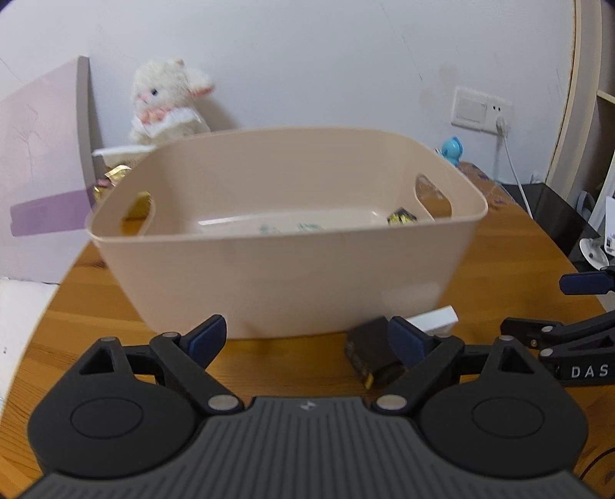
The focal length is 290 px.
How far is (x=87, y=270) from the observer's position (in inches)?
11.37

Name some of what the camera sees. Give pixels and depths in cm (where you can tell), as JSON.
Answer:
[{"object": "beige plastic basket", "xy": [292, 276], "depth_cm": 17.0}, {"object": "white plush toy", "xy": [169, 100], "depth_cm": 38.3}, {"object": "white box", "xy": [434, 319], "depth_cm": 21.2}, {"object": "pink board", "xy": [42, 154]}, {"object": "dark brown packet", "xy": [371, 355], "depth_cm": 18.8}, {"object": "dark yellow-marked packet", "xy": [402, 217]}]

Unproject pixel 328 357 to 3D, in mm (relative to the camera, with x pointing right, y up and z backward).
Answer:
(16, -86, -221)

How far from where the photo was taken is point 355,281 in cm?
18.1

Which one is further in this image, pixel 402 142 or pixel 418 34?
pixel 418 34

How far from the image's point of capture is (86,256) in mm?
310

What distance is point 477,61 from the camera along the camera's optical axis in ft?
1.44

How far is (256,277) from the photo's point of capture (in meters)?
0.17

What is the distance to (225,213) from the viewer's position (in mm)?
355

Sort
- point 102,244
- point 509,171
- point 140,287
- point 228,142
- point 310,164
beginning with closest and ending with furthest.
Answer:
point 102,244
point 140,287
point 228,142
point 310,164
point 509,171

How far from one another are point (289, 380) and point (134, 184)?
22.6 cm

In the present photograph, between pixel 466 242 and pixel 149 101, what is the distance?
19.01 inches

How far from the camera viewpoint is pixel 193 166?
12.21 inches

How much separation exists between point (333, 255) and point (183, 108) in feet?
1.33

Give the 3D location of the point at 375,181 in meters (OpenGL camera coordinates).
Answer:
(0.084, 0.088, -0.349)

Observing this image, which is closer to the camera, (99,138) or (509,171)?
(99,138)

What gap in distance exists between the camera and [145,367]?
0.08m

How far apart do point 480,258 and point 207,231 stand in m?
0.35
